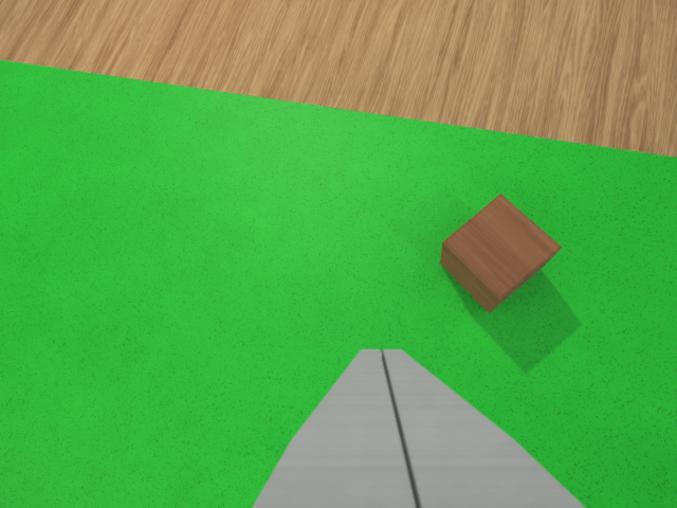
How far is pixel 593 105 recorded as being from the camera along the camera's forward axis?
100.0 centimetres

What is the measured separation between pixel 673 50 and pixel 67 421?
4.523 ft

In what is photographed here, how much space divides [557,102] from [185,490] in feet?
3.664

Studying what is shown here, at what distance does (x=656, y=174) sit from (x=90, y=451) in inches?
18.08

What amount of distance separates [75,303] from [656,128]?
117.7 cm

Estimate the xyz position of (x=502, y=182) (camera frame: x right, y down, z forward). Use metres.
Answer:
(0.124, -0.054, 0.312)

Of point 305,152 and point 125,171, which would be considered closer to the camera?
point 305,152

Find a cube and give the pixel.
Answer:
[496, 252]

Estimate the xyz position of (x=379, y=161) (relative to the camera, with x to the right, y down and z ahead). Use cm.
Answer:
(3.3, -7.6, 33.8)

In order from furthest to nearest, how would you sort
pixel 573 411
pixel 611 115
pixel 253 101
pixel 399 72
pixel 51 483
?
pixel 399 72 > pixel 611 115 > pixel 253 101 > pixel 51 483 > pixel 573 411

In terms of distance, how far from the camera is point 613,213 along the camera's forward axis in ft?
0.950

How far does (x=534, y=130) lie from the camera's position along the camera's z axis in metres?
1.010

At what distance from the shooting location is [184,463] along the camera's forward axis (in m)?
0.295

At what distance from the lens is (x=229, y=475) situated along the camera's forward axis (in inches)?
11.26

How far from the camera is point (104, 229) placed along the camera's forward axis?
0.371 metres

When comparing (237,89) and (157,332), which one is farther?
(237,89)

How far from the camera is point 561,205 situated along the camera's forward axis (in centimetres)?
29.8

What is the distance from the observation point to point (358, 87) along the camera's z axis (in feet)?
3.778
